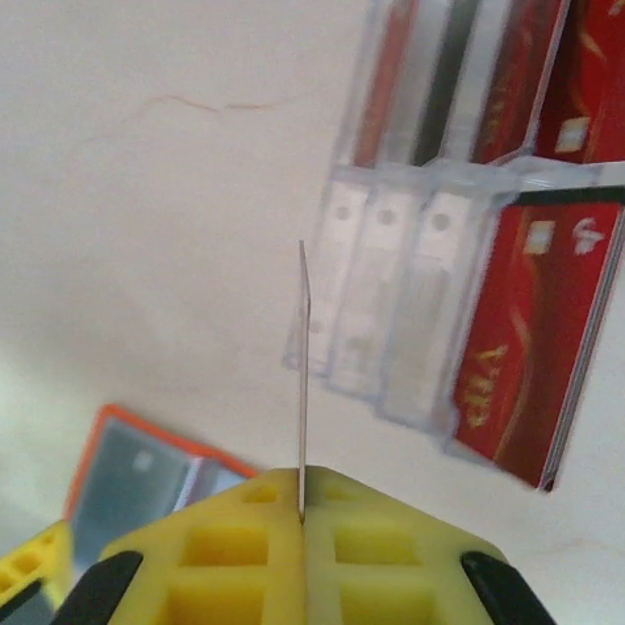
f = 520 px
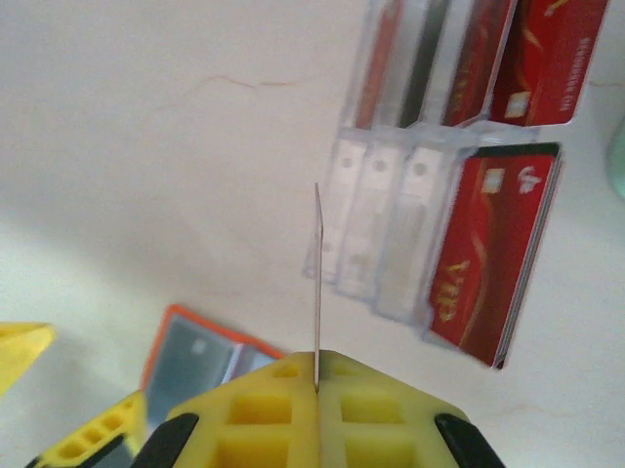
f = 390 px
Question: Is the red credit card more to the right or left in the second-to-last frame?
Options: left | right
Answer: right

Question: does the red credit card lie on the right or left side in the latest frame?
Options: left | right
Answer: right

